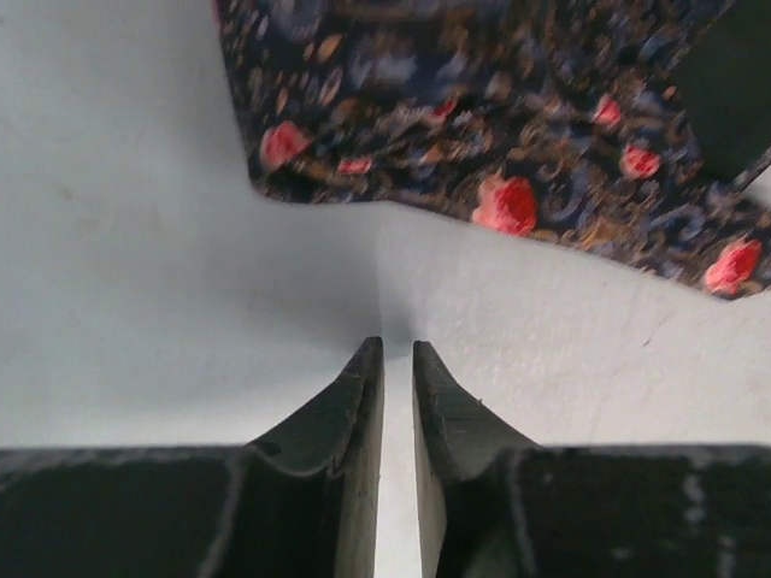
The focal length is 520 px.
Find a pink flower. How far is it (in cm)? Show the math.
Location: (730, 271)
Edges: (712, 292), (755, 240)
Size in pixels = √((755 - 712)² + (292 - 240)²) = 67 px
Physical size ≈ 2.0 cm
Depth = focal length × physical size / size in pixels = 520 × 2.0 / 67 = 15.5 cm
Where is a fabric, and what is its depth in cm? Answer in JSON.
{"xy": [690, 101], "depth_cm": 14.3}
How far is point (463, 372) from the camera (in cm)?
16.3
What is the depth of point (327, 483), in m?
0.066
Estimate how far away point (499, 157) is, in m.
0.133
